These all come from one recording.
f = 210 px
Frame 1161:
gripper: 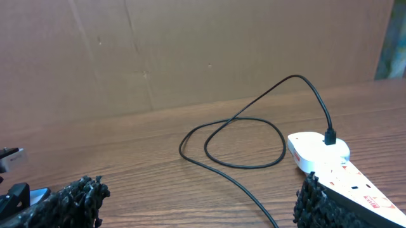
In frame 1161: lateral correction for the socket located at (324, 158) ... right
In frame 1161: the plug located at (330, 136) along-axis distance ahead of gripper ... 6.9 inches
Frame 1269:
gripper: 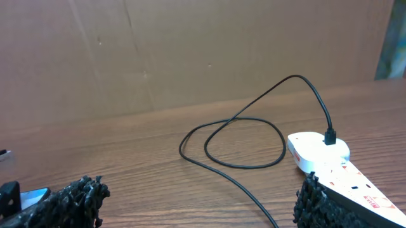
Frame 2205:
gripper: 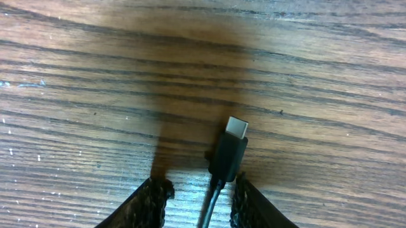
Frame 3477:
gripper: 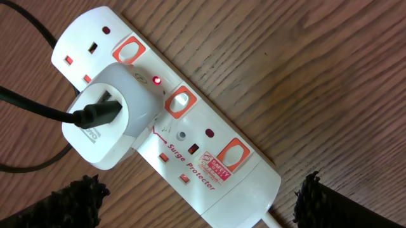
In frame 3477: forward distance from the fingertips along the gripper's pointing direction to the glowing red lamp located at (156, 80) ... 3.0 inches
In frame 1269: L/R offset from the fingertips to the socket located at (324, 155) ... right by 6.6 inches
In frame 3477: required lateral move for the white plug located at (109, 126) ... left
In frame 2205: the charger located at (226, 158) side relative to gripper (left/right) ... right
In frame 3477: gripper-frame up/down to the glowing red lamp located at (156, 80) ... up by 1.2 inches
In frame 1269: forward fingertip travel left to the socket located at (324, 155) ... 6.4 inches
